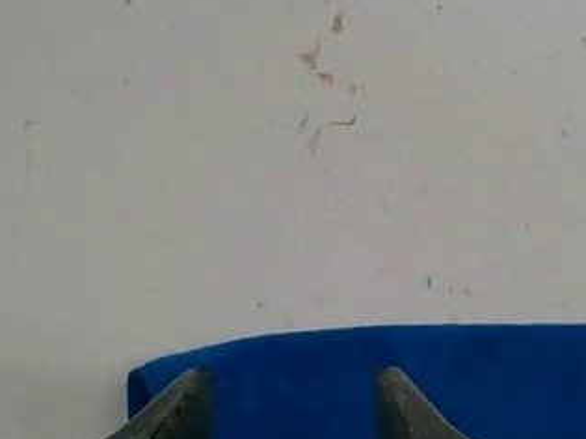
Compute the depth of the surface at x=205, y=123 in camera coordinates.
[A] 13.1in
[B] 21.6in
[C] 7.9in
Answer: [A]
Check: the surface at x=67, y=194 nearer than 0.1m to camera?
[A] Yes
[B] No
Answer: [B]
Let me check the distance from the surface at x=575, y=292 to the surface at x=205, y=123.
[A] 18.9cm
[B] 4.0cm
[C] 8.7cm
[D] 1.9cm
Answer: [A]
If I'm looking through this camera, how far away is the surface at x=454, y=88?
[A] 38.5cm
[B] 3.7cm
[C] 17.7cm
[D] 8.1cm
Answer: [A]
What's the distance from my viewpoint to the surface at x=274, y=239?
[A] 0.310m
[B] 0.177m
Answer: [A]
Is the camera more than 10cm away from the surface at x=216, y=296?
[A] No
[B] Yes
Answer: [B]
